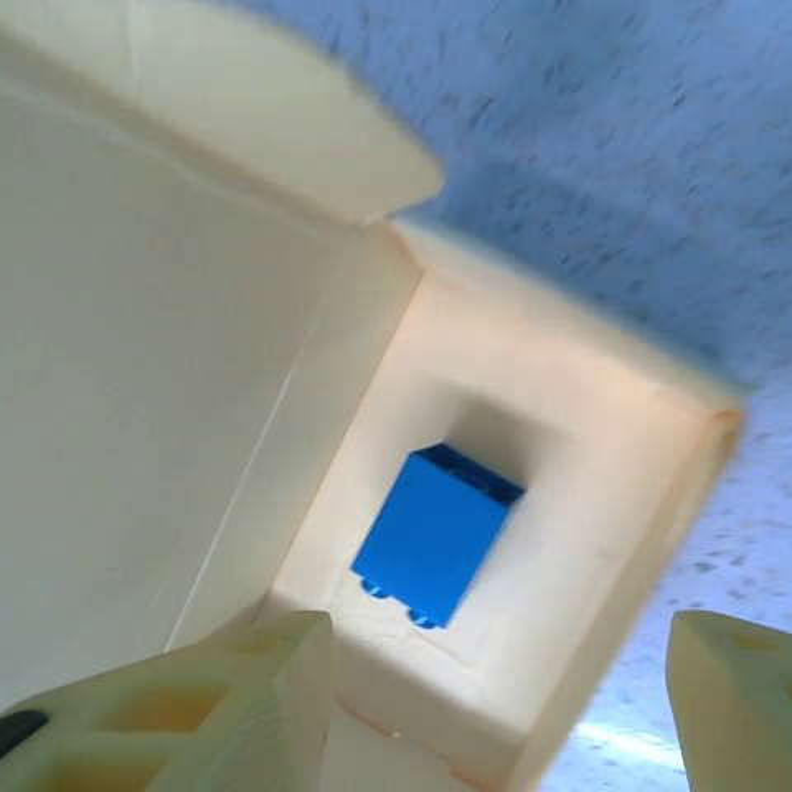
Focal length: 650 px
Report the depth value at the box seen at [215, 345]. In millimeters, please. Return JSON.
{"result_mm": 140}
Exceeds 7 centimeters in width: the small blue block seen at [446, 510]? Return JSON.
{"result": false}
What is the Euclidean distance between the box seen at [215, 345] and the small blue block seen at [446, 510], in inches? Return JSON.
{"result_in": 3}
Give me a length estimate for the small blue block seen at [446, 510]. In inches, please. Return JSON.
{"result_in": 2}
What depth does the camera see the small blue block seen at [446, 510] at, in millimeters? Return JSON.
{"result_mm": 174}
